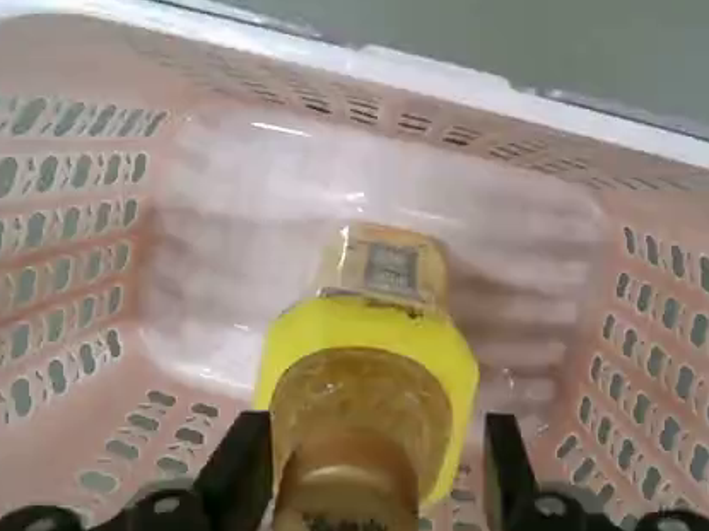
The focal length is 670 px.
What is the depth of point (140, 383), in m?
0.331
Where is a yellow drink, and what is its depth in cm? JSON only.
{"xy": [373, 381], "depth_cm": 16.3}
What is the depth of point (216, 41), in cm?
16.8
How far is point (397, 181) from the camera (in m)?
0.337
